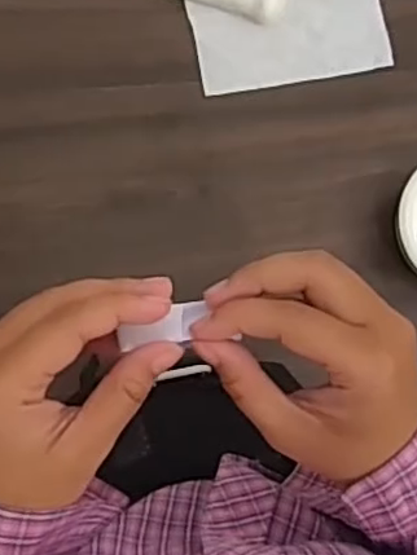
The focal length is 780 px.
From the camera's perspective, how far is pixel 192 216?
1.862 feet

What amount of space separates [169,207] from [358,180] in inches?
5.38

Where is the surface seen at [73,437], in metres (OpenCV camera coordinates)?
(-0.048, 0.057, 0.279)

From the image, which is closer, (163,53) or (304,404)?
(304,404)

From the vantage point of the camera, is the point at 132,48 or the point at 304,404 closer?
the point at 304,404

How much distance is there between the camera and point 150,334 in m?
0.29

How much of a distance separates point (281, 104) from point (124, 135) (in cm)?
11.3

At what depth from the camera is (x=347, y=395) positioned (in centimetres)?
27.6

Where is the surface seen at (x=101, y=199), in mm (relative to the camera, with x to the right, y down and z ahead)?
(-74, -53, 562)

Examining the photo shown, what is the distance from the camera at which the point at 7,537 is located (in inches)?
10.77

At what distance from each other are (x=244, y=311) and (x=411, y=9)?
395 millimetres

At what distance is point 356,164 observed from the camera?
1.873 ft

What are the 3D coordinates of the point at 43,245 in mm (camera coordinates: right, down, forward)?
(-113, -21, 553)

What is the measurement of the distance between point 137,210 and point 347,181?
15.1 centimetres

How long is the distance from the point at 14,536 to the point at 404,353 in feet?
0.51

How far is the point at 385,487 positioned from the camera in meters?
0.29

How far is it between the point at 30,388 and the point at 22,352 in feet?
0.04

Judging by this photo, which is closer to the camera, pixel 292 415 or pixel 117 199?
pixel 292 415

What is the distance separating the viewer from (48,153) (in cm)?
56.1

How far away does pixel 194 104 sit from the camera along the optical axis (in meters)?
0.58

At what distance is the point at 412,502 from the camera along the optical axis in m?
0.29
